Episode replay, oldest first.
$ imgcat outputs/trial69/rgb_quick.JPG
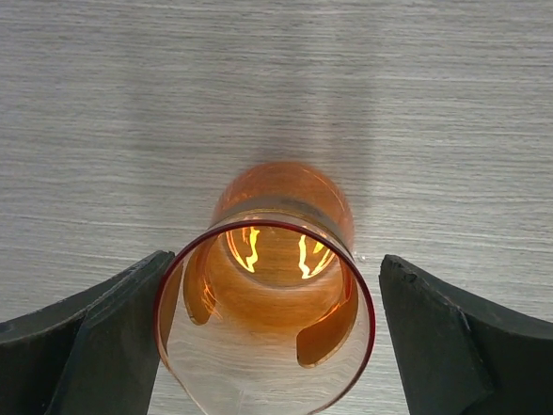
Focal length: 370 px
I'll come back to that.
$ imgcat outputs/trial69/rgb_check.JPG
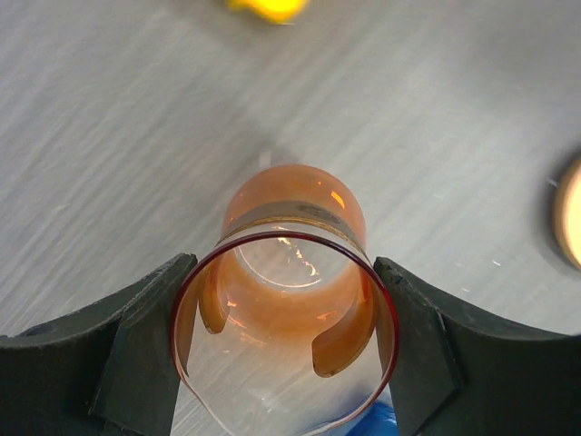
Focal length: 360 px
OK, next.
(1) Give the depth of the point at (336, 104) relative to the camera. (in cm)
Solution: 29.1
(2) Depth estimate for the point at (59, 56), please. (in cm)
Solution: 28.9
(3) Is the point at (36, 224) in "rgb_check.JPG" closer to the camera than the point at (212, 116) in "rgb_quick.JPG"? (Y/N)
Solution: N
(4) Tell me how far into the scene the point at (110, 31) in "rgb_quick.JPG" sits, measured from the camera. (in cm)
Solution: 23.0
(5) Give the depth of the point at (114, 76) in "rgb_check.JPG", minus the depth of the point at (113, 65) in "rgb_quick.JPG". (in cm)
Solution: 5.7
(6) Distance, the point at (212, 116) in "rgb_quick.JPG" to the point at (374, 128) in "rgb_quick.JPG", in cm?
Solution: 10.2
